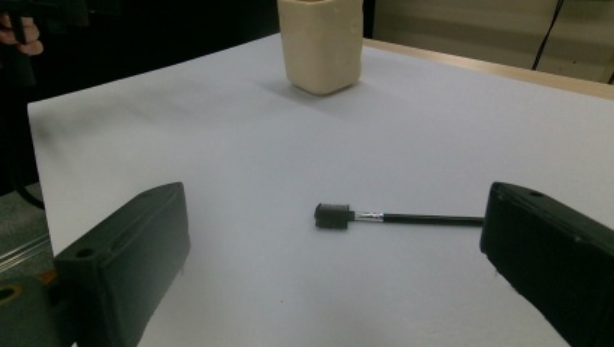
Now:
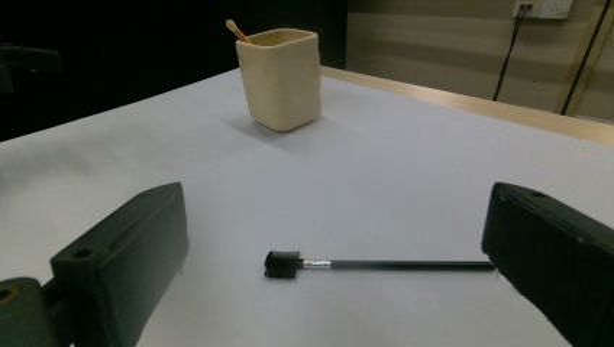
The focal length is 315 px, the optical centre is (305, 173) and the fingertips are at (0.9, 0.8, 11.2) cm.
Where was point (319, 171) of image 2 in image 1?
[361, 132]
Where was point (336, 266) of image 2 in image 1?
[388, 219]
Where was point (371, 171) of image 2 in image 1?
[415, 133]
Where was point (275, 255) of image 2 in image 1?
[325, 207]
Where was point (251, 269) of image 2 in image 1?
[300, 220]
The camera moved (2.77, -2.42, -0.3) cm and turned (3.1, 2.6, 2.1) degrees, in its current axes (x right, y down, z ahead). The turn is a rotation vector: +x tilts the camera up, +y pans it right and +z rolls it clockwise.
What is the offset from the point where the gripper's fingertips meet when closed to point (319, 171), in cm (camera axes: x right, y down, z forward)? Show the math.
In image 1: (361, 132)
Lens distortion: small
With the camera's turn undone = (361, 132) rotated by (-3.1, -2.6, -2.1) degrees = (345, 148)
Parallax in x = 345 - 319 = 26 px
Pixels from centre = 345 - 305 = 40 px
Depth = (focal length · move right - pixels from centre · move ahead) / parallax = (315 · 2.77 - 40 · (-0.3)) / 26 = (872.55 - (-12)) / 26 = 884.55 / 26 = 34.0 cm
Right of the camera = (x - centre x) · depth / focal length = (319 - 305) · 34.0 / 315 = 1.5 cm
Down from the camera = (y - centre y) · depth / focal length = (171 - 173) · 34.0 / 315 = -0.2 cm
From the fingertips = (right, down, depth) - fingertips = (1.5, -0.2, 34.0) - (0.9, 0.8, 11.2) = (0.6, -1.0, 22.8) cm
Between the fingers? no
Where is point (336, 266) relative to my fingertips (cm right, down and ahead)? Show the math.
In image 1: (388, 219)
Lens distortion: small
With the camera's turn undone = (388, 219) rotated by (-3.1, -2.6, -2.1) degrees = (375, 233)
Parallax in x = 375 - 336 = 39 px
Pixels from centre = 375 - 305 = 70 px
Depth = (focal length · move right - pixels from centre · move ahead) / parallax = (315 · 2.77 - 70 · (-0.3)) / 39 = (872.55 - (-21)) / 39 = 893.55 / 39 = 22.9 cm
Right of the camera = (x - centre x) · depth / focal length = (336 - 305) · 22.9 / 315 = 2.3 cm
Down from the camera = (y - centre y) · depth / focal length = (266 - 173) · 22.9 / 315 = 6.8 cm
From the fingertips = (right, down, depth) - fingertips = (2.3, 6.8, 22.9) - (0.9, 0.8, 11.2) = (1.4, 6.0, 11.7) cm
Between the fingers? no
